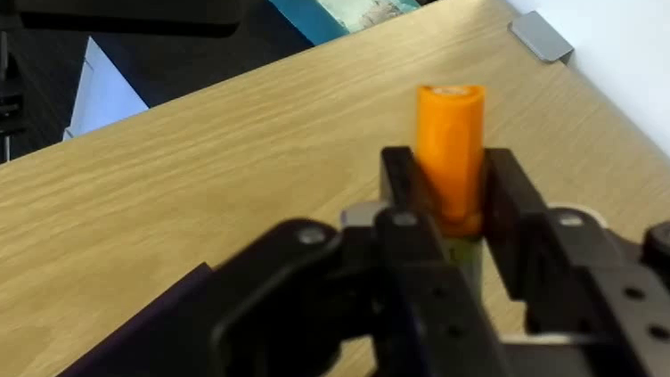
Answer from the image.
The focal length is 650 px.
What's your best estimate of how long the orange marker is in millimeters?
37 millimeters
The orange marker — how wide is it in reality in millimeters?
16 millimeters
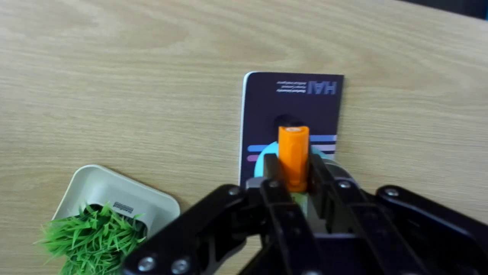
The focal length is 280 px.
What's your best estimate of how long the orange-capped marker is in millimeters?
37 millimeters
The orange-capped marker — how wide is it in reality in millimeters?
16 millimeters
